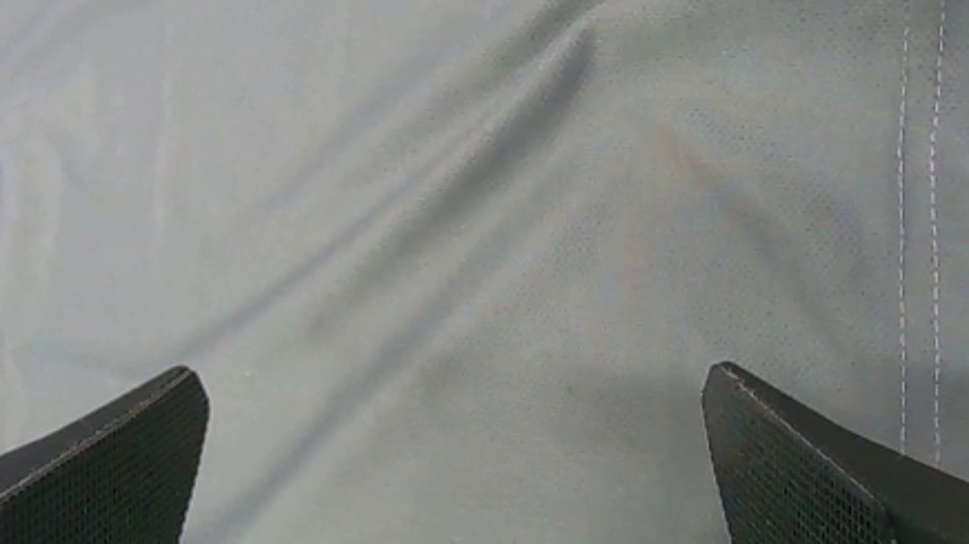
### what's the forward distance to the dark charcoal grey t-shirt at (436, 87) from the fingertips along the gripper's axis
about 4.4 inches

